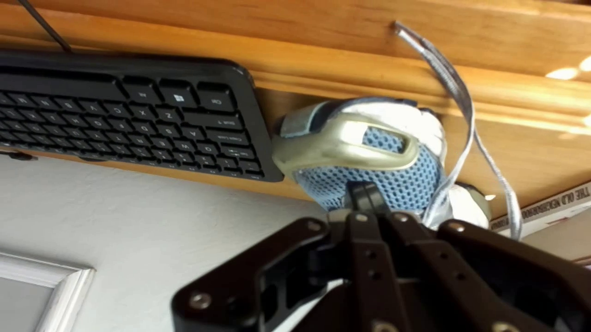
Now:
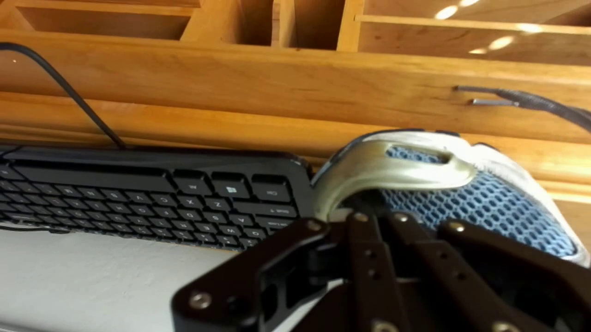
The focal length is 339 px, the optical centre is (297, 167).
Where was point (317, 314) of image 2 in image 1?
on the gripper
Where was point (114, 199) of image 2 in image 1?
[69, 110]
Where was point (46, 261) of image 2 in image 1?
[8, 187]
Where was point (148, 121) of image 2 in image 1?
[98, 31]
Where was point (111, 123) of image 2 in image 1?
[60, 31]
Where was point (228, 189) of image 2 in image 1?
[176, 97]
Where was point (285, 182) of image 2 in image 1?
[228, 91]
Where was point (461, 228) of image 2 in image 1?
on the gripper
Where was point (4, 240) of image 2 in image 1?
out of view
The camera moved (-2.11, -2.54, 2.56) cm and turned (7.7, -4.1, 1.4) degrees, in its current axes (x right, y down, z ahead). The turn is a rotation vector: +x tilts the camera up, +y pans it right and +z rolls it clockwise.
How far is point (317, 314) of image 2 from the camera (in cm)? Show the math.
In image 1: it moves with the camera, so can't triangulate
Depth by eye ≈ 8.4 cm
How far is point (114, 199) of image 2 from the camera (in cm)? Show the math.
In image 1: (69, 110)
Lens distortion: small
Without the rotation = (69, 110) rotated by (-7.7, 4.1, -1.4) degrees = (104, 163)
Disparity in y = 163 − 199 = -36 px
Pixels from centre = 163 − 167 = -4 px
Depth = (focal length × move down − pixels from centre × move ahead) / disparity = (339 × (-2.54) − (-4) × 2.56) / (-36) = (-861.06 − (-10.24)) / (-36) = -850.82 / (-36) = 23.6 cm
